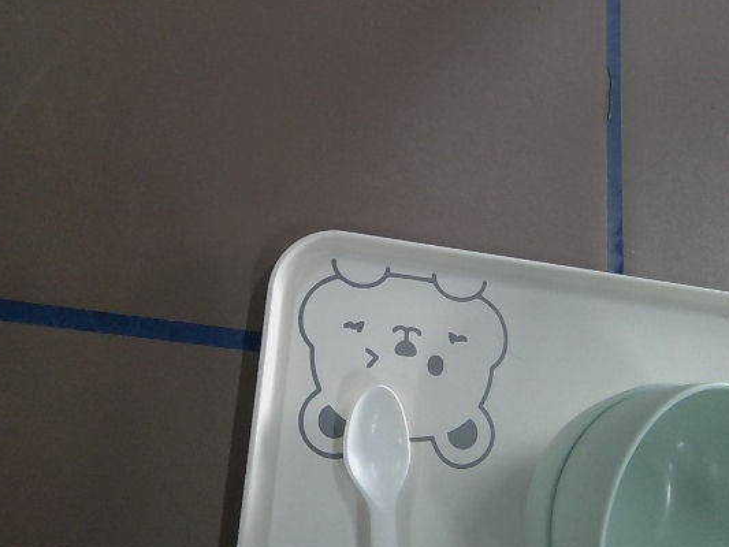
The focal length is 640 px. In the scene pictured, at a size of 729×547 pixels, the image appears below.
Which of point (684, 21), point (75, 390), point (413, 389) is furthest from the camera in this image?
point (684, 21)

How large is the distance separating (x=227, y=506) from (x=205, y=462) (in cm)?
2.2

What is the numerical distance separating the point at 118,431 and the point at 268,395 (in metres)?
0.069

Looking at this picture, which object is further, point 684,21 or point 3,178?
point 684,21

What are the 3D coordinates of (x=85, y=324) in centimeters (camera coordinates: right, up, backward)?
(-12.9, -2.4, -29.0)

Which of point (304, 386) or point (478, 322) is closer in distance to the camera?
point (304, 386)

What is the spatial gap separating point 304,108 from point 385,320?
0.398 ft

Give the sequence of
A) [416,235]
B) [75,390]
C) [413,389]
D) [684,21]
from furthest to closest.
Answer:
[684,21] → [416,235] → [413,389] → [75,390]

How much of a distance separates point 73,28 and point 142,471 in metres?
0.220

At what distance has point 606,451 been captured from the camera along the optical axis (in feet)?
0.830

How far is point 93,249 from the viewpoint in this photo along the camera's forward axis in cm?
29.8

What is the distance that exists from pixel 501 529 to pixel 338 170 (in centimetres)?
20.2

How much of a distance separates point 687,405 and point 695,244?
149mm

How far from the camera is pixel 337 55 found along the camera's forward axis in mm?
353

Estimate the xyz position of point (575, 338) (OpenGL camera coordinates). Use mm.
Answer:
(116, -36, -352)

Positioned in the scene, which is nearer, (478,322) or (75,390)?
(75,390)

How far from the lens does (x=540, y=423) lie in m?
0.336

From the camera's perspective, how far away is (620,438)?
253mm

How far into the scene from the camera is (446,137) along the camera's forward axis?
36.0 cm

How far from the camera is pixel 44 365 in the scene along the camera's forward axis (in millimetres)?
282

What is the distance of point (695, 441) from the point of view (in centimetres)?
29.8

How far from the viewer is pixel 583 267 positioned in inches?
14.41

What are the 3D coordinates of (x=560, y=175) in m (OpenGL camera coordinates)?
(0.114, 0.057, -0.375)
